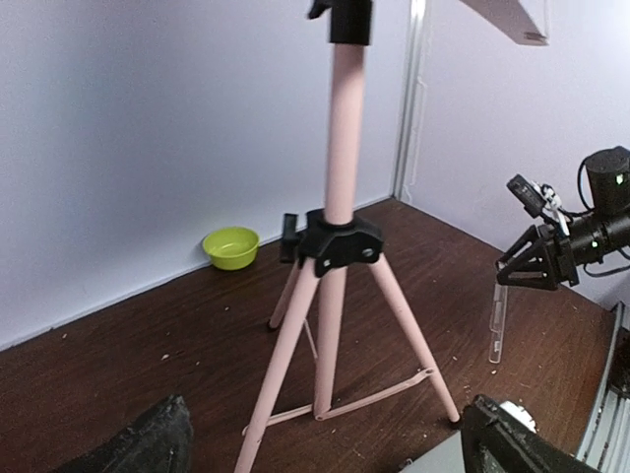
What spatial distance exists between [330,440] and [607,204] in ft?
1.431

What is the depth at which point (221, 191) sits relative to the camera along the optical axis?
0.636 meters

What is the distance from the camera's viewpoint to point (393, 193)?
1.021 m

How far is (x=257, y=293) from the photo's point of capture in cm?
58.9

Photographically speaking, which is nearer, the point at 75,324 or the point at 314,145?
the point at 75,324

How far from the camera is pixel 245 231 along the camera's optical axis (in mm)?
677

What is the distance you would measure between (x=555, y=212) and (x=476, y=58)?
56.6 centimetres

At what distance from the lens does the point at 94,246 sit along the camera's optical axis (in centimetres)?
49.7

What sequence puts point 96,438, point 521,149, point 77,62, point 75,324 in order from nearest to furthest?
1. point 96,438
2. point 77,62
3. point 75,324
4. point 521,149

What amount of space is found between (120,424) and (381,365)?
381 mm

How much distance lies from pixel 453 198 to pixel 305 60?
0.546m

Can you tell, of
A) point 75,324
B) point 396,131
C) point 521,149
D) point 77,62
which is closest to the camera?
point 77,62

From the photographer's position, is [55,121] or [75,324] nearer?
[55,121]

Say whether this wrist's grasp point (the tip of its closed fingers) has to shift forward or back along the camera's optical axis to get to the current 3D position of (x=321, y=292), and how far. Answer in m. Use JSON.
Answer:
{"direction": "forward", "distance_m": 0.161}

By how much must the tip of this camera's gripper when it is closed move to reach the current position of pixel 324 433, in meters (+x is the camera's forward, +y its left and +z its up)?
(0.276, 0.001, -0.179)

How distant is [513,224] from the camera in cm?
76.4

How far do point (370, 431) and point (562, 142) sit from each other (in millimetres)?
712

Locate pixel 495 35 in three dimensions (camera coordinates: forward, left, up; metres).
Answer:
(0.619, -0.416, 0.509)

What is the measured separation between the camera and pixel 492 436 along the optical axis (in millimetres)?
73

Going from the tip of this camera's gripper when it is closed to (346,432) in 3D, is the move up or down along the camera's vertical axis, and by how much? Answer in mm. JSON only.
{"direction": "down", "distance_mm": 179}

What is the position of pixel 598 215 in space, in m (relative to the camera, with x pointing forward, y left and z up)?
(0.308, -0.336, 0.038)

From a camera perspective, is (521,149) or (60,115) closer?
(60,115)

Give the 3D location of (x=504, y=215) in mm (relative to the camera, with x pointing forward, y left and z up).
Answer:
(779, -473, 82)

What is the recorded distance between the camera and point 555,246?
32.3cm

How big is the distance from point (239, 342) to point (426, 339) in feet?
0.980

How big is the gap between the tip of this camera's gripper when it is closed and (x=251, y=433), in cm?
17.3

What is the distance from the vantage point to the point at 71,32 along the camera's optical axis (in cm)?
32.6
